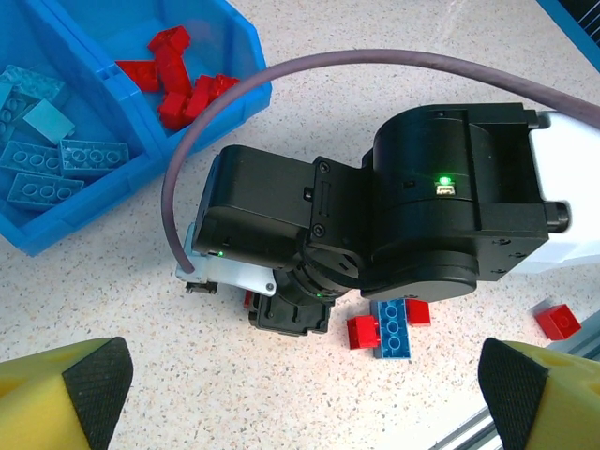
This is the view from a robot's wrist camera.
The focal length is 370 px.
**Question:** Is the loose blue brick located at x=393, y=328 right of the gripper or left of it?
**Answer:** right

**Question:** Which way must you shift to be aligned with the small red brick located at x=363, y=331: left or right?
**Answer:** right

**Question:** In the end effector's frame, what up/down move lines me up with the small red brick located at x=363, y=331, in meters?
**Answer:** down by 0.189 m

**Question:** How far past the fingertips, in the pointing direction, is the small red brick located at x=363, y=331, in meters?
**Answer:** 0.211 m

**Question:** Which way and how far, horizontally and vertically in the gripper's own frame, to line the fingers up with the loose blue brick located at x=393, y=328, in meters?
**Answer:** right by 0.093 m, down by 0.201 m

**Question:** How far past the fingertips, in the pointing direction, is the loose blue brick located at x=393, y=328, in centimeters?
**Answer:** 22.8 cm

